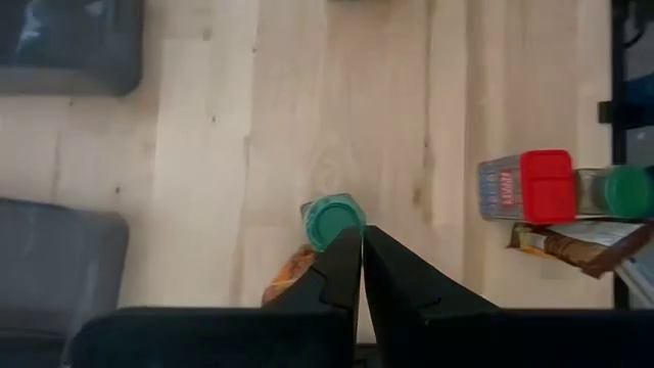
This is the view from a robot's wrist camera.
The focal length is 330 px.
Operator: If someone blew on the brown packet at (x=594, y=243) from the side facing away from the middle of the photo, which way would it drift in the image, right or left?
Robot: left
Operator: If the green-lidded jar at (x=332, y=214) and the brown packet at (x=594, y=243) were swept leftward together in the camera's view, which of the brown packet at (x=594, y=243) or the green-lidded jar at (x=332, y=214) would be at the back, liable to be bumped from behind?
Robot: the brown packet
